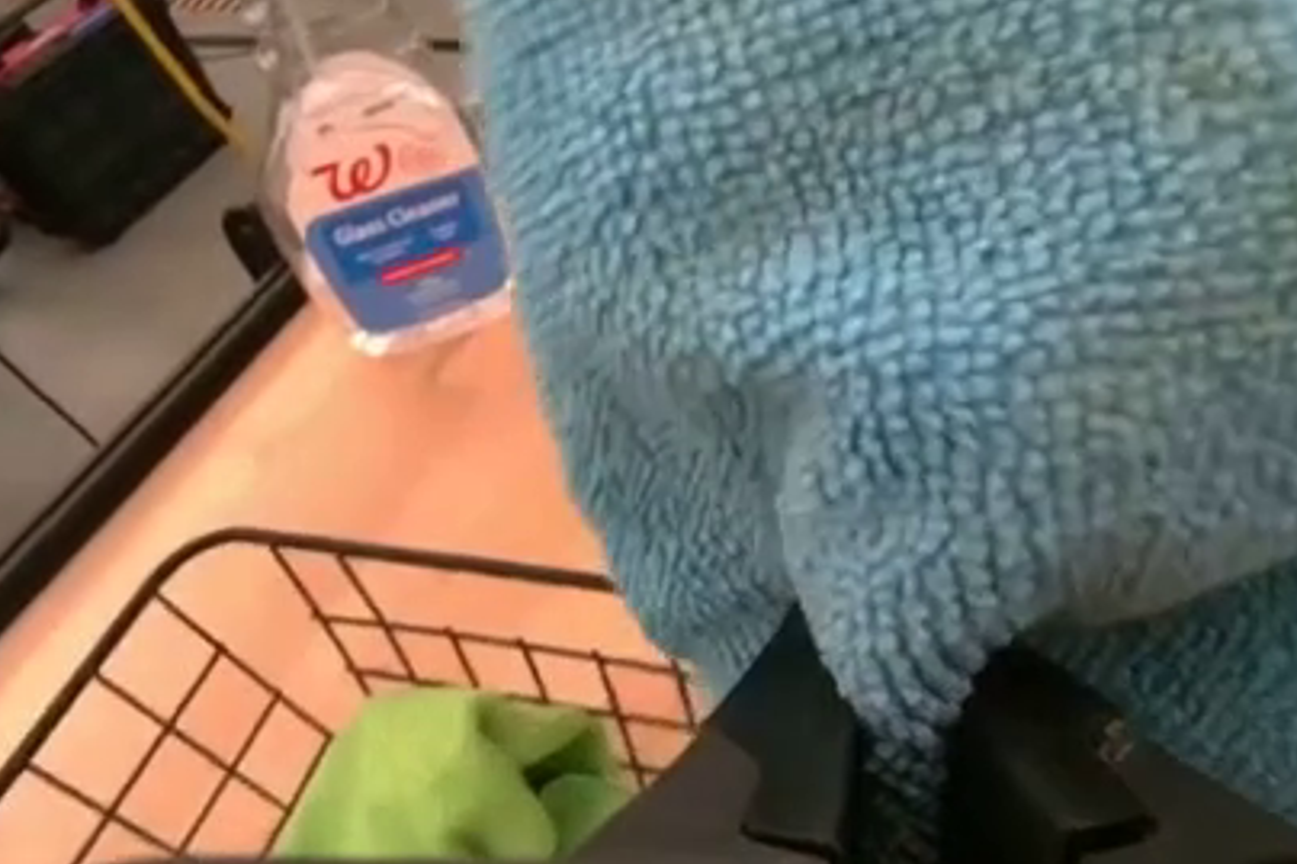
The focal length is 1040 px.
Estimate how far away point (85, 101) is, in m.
2.36
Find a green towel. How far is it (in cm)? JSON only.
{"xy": [463, 772], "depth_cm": 27.8}
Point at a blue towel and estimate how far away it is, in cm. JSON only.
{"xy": [1077, 335], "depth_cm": 7.9}
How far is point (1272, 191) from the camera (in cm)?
7.6
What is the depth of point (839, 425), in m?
0.08
